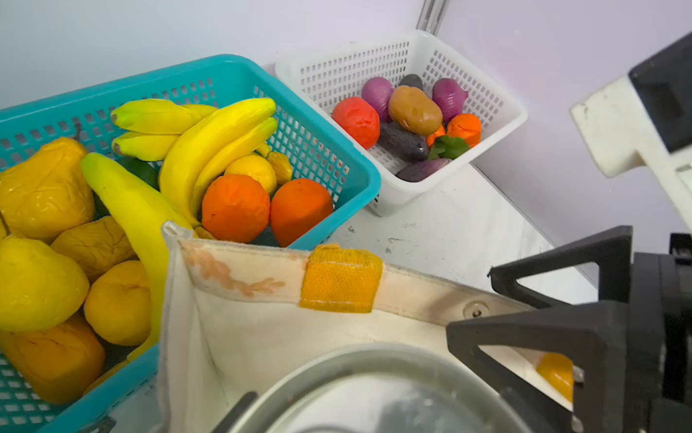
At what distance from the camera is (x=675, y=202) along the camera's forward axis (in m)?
0.101

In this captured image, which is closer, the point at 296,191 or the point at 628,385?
the point at 628,385

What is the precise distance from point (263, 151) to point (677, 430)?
428 mm

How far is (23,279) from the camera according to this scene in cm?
25.0

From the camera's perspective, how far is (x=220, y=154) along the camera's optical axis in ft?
1.318

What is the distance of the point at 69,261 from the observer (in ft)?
0.920

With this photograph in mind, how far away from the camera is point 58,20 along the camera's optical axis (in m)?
0.356

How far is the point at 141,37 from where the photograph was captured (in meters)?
0.401

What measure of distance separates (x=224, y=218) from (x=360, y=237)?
17.3cm

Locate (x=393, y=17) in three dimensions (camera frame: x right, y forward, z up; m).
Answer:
(0.086, 0.583, 0.328)

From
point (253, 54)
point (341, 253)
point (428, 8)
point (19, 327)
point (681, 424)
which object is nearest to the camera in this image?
point (681, 424)

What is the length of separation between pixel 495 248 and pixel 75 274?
0.476m

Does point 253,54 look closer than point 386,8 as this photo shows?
Yes

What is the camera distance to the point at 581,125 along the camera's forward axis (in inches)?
4.54

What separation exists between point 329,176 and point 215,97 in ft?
0.578

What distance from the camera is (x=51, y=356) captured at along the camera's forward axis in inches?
10.66

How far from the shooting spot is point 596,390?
103 mm

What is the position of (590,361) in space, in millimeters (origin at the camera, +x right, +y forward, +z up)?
(84, 103, -47)

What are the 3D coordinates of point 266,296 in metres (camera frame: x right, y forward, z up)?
(-0.040, 0.173, -0.038)

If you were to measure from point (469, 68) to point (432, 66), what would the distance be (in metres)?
0.076

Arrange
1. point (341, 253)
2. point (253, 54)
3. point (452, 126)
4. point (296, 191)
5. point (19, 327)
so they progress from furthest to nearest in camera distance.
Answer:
point (452, 126) > point (253, 54) > point (296, 191) > point (19, 327) > point (341, 253)

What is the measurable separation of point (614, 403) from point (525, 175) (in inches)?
21.85
